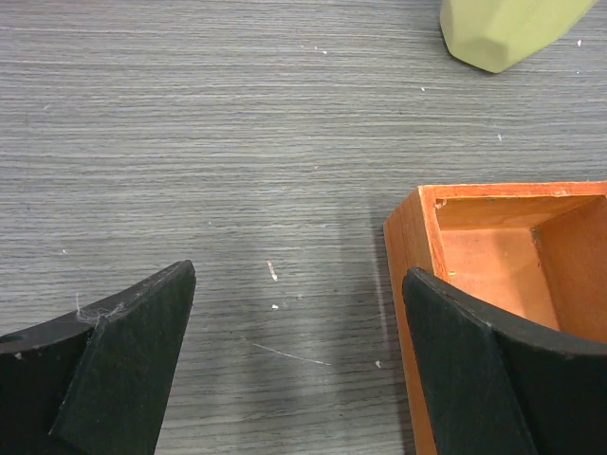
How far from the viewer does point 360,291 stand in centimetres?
18.5

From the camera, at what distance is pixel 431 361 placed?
0.119 meters

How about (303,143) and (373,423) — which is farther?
(303,143)

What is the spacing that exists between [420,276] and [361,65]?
15.9 centimetres

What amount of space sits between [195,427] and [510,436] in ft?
0.420

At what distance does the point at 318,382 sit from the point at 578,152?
0.695 feet

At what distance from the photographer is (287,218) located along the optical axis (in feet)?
0.638

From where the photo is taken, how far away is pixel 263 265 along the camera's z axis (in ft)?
0.606

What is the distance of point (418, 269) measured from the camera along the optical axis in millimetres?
138

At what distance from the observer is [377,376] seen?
6.77 inches

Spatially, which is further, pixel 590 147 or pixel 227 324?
pixel 590 147

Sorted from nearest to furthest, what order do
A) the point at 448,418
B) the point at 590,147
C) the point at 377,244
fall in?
the point at 448,418
the point at 377,244
the point at 590,147

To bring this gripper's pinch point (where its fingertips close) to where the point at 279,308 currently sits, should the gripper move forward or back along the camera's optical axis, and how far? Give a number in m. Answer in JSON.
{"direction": "forward", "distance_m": 0.029}

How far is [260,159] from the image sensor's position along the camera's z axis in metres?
0.205

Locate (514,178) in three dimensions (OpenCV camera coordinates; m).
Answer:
(0.124, -0.030, 0.218)

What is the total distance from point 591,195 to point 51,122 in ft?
0.889

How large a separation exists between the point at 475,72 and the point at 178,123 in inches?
7.56

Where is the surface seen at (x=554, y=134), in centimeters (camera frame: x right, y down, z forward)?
(15.8, -6.0, 23.2)

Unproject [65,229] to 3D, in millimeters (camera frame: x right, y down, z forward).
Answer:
(-117, 0, 181)

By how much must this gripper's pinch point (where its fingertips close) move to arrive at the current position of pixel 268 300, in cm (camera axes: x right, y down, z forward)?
(-1.5, 1.7, 3.0)

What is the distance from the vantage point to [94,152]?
0.644 ft

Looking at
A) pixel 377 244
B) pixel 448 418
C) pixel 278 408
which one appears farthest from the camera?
pixel 377 244

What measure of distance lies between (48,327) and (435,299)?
0.103 m

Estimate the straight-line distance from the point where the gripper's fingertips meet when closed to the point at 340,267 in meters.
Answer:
0.044

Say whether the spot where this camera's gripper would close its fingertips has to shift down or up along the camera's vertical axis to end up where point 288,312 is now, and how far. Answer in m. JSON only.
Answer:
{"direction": "down", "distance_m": 0.023}

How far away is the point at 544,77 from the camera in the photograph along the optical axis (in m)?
0.248

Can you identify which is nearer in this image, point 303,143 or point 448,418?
point 448,418
